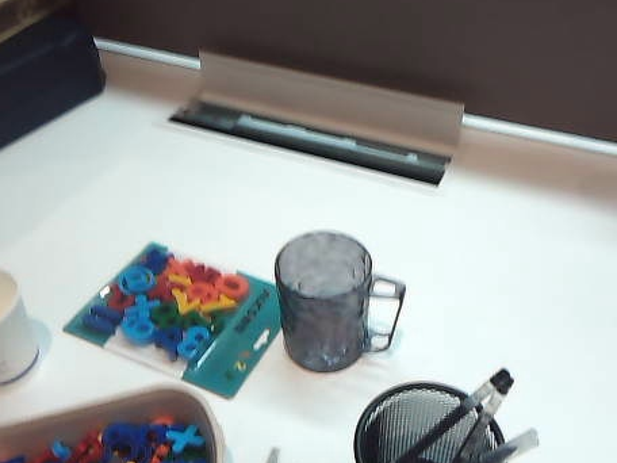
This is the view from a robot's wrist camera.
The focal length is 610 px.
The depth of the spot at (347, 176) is 72.4 centimeters.
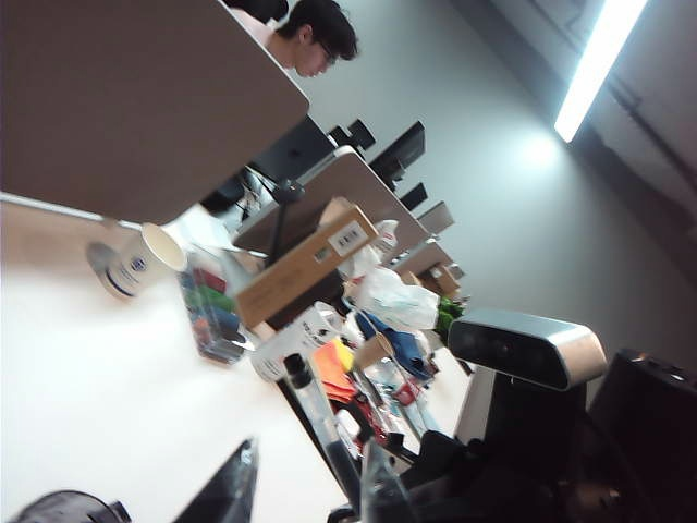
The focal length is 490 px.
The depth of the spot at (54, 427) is 44.8 centimeters.
